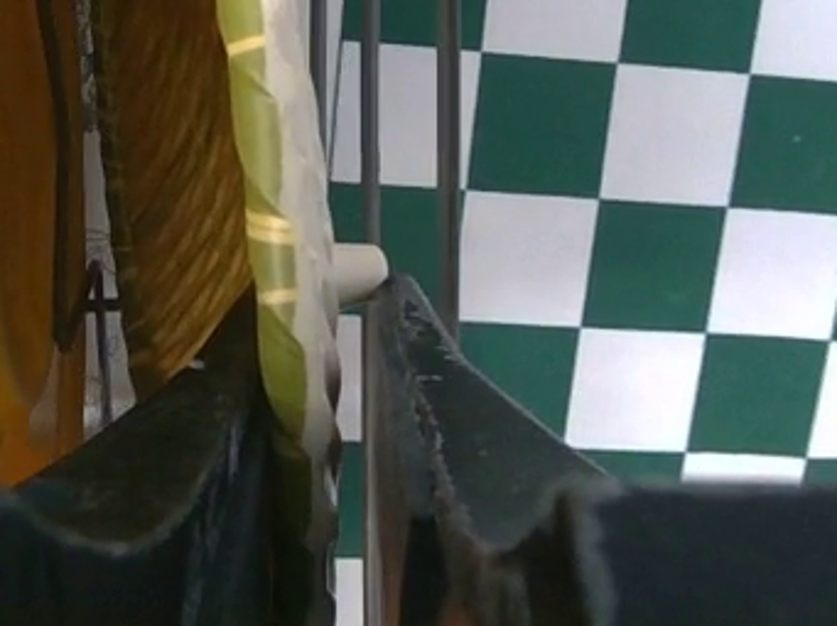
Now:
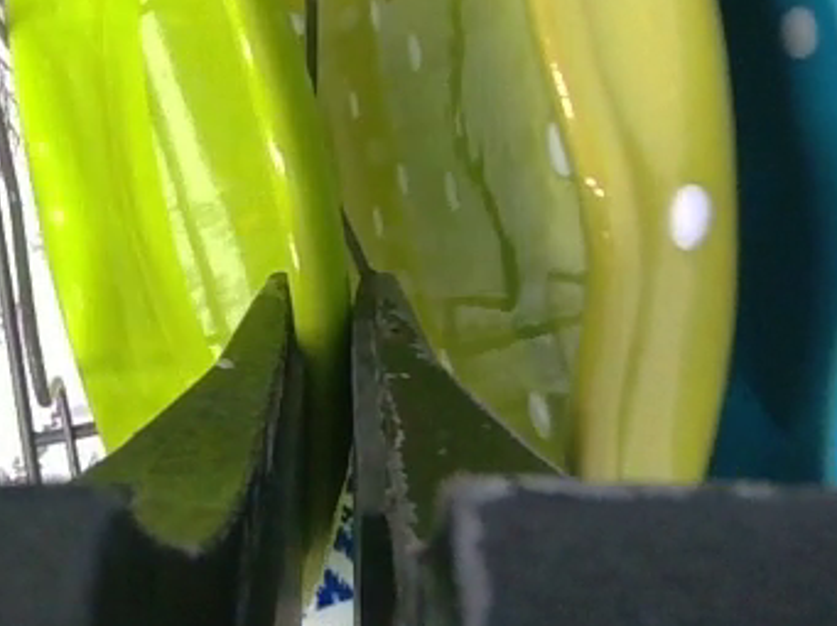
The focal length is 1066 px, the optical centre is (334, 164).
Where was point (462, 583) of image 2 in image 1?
on the gripper
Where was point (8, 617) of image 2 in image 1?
on the gripper
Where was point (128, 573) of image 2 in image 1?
on the gripper
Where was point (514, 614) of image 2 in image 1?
on the gripper
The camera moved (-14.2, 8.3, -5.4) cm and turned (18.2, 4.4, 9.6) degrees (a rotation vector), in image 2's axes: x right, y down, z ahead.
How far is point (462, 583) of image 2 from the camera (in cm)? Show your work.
In image 1: it moves with the camera, so can't triangulate
Estimated depth ≈ 3.2 cm
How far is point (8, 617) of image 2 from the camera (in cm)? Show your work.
In image 1: it moves with the camera, so can't triangulate
Estimated depth ≈ 3.1 cm
